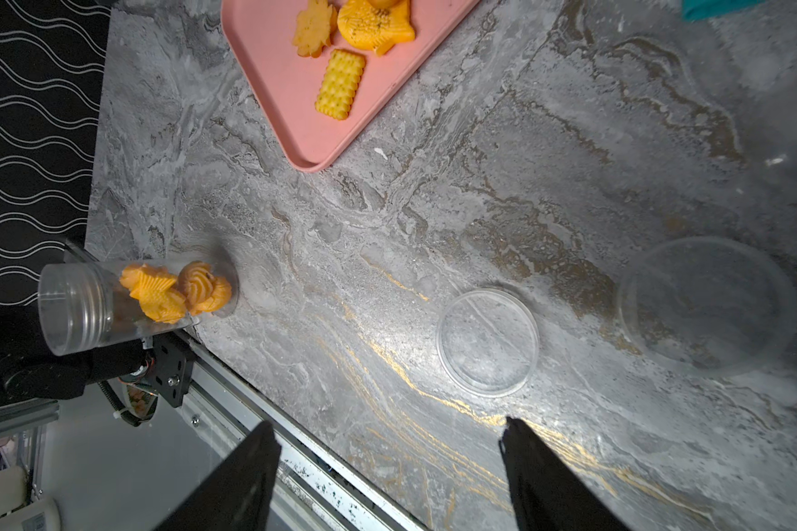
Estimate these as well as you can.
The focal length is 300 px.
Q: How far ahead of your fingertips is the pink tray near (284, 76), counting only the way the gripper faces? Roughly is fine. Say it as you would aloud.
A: Two hundred sixty-six millimetres
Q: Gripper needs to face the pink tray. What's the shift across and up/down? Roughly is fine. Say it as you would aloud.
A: One hundred five millimetres to the left, then one hundred nine millimetres up
